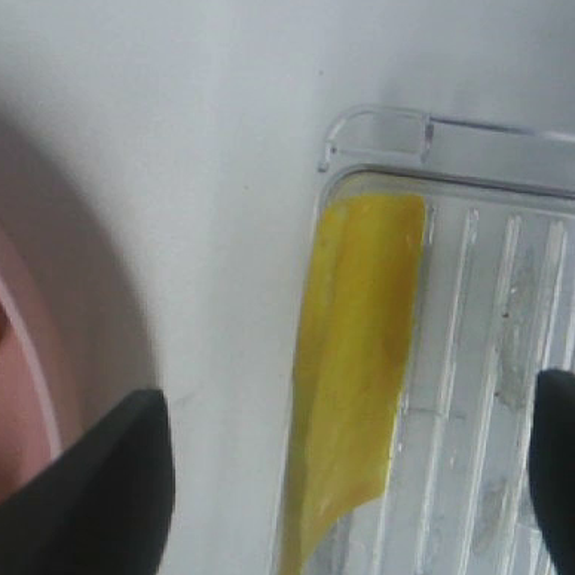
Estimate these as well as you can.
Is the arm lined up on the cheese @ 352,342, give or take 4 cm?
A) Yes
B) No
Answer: A
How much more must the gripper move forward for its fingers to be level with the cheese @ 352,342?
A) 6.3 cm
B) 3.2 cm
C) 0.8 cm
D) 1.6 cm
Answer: A
